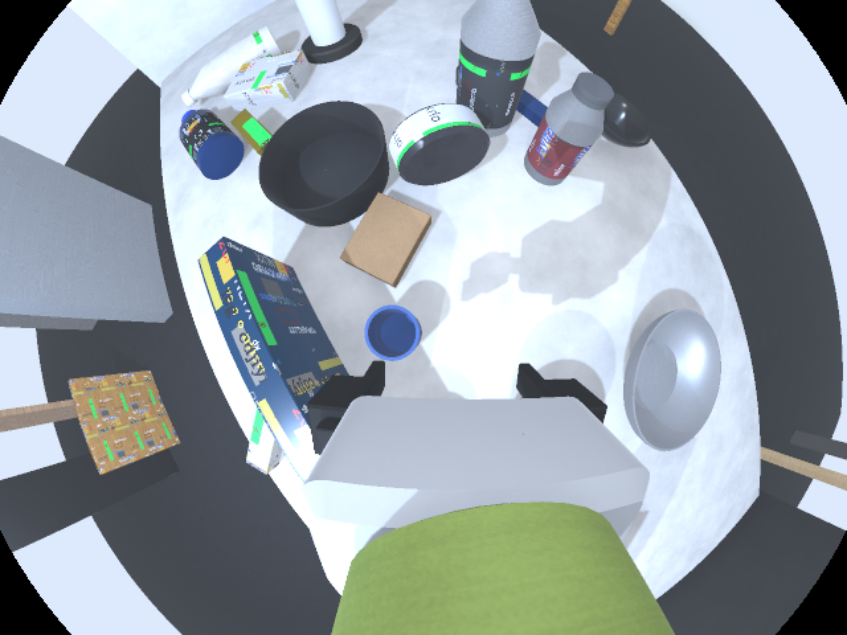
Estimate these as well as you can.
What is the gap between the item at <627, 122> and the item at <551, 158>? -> approximately 5.8 centimetres
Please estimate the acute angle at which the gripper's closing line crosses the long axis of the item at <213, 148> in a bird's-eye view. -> approximately 43°
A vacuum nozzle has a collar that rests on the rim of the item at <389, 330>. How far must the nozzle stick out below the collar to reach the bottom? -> approximately 4.7 centimetres
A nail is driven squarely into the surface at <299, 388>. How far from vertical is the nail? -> approximately 90°
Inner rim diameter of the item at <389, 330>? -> approximately 3.6 centimetres
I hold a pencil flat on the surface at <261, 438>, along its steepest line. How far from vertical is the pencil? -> approximately 90°
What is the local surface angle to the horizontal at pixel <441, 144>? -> approximately 89°
